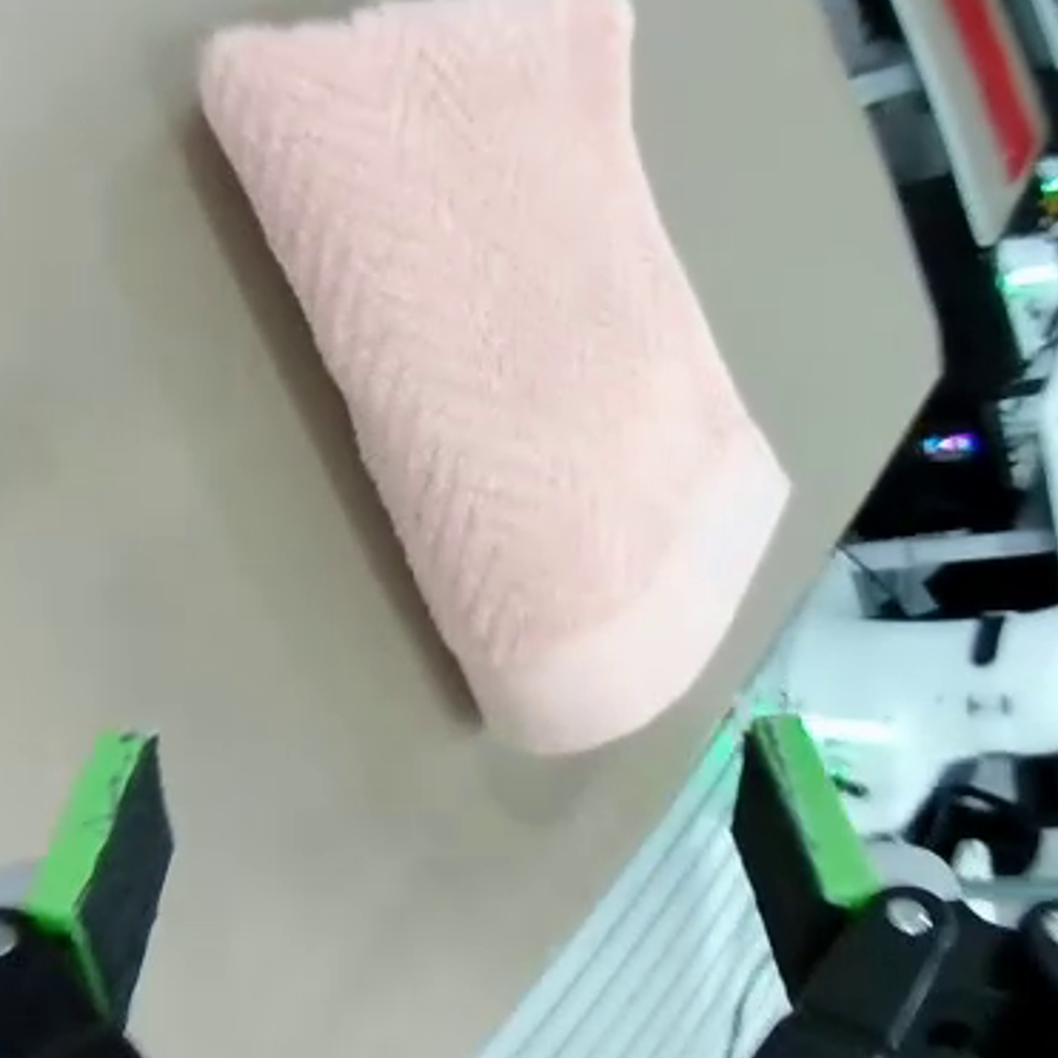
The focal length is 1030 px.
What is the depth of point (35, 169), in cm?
27.6
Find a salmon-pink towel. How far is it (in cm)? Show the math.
Position in the image: (437, 161)
Endpoints: (398, 1), (637, 727)
Size in the image = √((637 − 398)² + (727 − 1)²) = 764 px
True size ≈ 25.3 cm
Depth = focal length × true size / size in the image = 1030 × 25.3 / 764 = 34.1 cm
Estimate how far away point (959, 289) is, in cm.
158.3
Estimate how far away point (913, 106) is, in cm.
150.8
